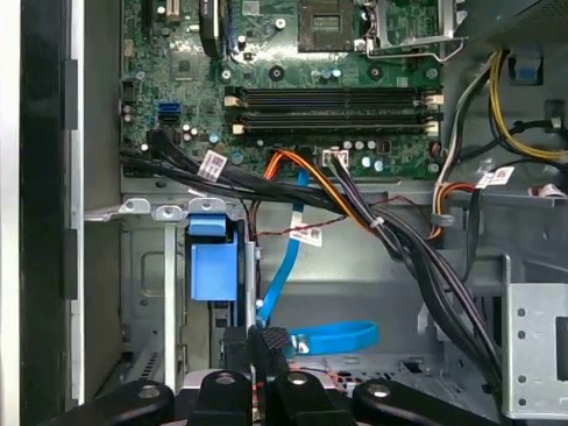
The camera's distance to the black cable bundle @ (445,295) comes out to 25.6 cm.
